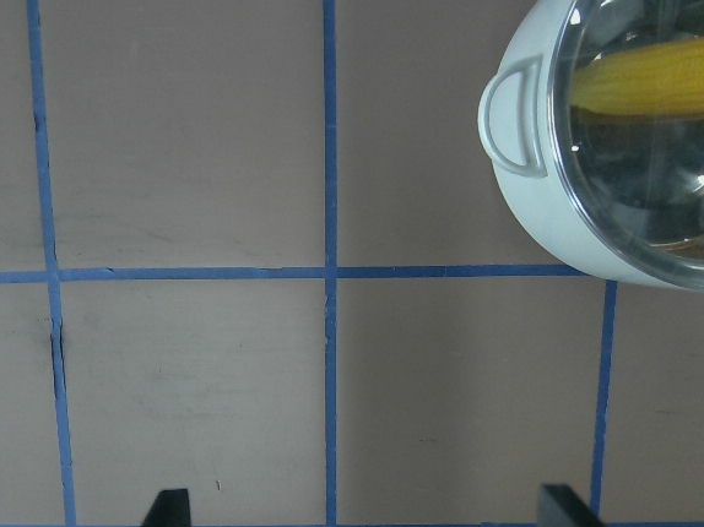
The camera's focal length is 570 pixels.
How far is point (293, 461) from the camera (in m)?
0.51
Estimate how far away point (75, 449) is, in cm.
51.2
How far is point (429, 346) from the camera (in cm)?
49.4
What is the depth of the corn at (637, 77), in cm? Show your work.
Physical span ≈ 4.3 cm
Edges: (637, 49), (637, 114)
Span in the image = 114 − 49 = 65 px
Distance from the camera = focal length × physical span ÷ span in the image = 570 × 4.3 ÷ 65 = 37.7 cm
